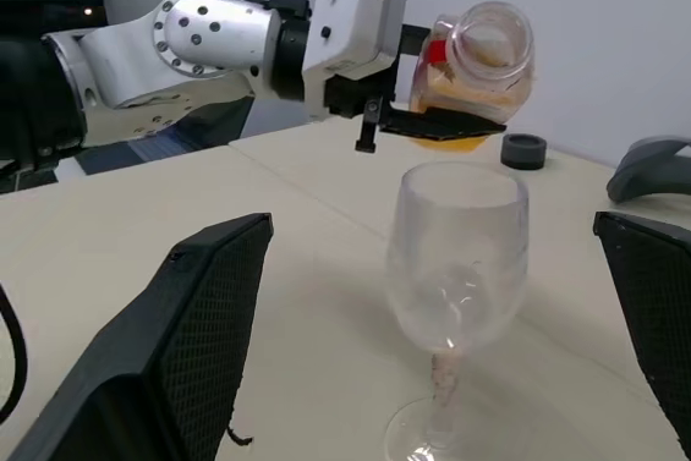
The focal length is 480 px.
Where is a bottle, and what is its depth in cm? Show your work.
Location: (473, 69)
Opposite edges: (422, 51), (533, 67)
Size in the image = √((533 − 422)² + (67 − 51)²) = 112 px
Real size ≈ 5.5 cm
Depth = focal length × real size / size in the image = 480 × 5.5 / 112 = 23.6 cm
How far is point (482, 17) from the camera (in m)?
0.228
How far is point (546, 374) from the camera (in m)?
0.330
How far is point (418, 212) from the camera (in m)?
0.212
